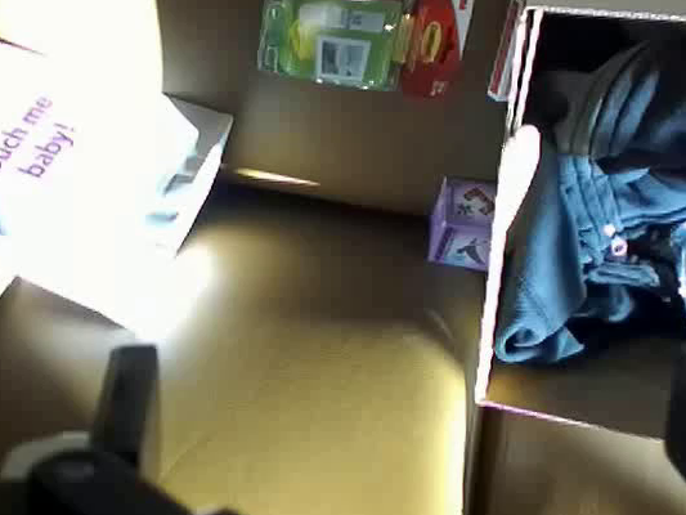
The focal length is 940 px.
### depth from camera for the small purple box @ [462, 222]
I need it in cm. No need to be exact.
About 89 cm

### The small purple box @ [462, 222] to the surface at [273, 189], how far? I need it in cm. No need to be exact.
About 19 cm

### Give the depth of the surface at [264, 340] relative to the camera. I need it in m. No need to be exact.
About 0.79 m

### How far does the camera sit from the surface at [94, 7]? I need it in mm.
About 858 mm

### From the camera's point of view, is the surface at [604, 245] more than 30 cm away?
Yes

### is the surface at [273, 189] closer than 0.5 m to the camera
No

